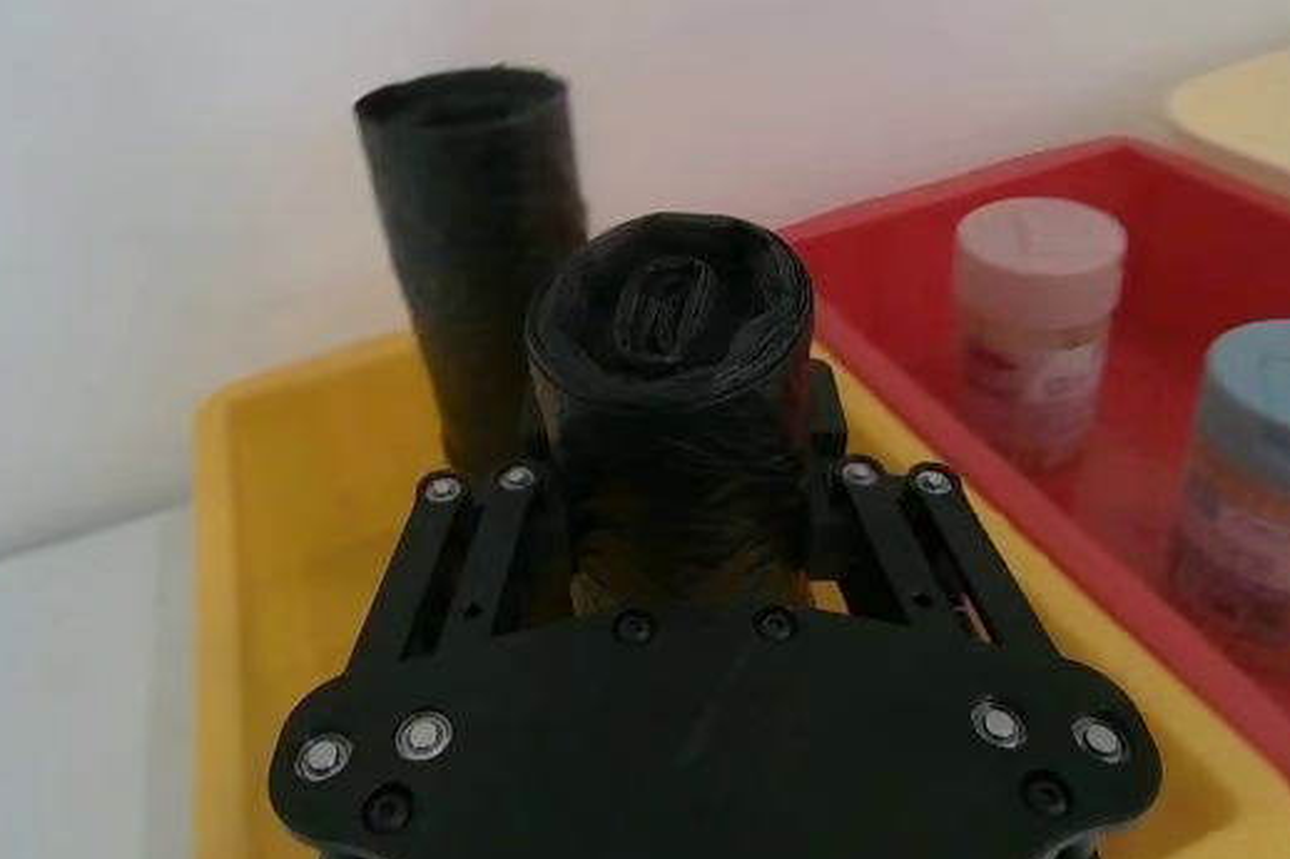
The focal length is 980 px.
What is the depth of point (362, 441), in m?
0.331
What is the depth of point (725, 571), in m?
0.158
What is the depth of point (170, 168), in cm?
29.6
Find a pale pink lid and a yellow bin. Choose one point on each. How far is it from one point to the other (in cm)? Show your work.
Pale pink lid: at (1034, 257), depth ≈ 29.9 cm
Yellow bin: at (315, 451), depth ≈ 32.4 cm
Gap in the image plane ≈ 23.7 cm
Depth gap = 32.4 − 29.9 = 2.5 cm
Total distance = √(gap in the image plane² + depth gap²) = √(23.7² + 2.5²) = 23.8 cm
